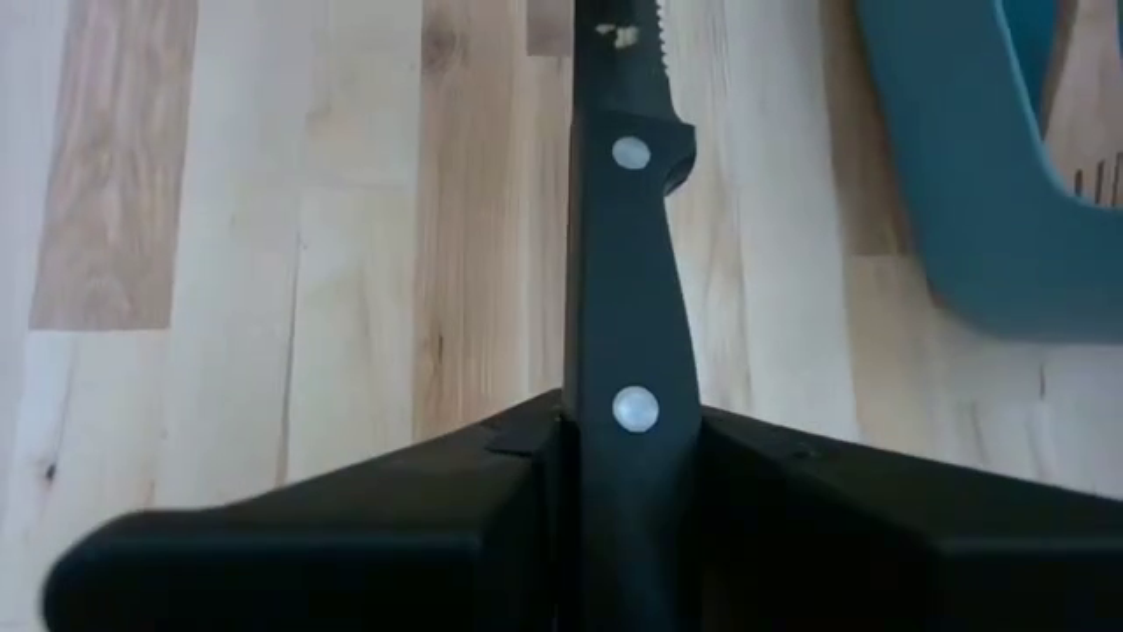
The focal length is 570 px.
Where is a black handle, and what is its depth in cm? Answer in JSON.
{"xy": [627, 351], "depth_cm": 8.0}
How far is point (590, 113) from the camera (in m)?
0.096
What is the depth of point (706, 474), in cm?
7.5
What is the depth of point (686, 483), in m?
0.075
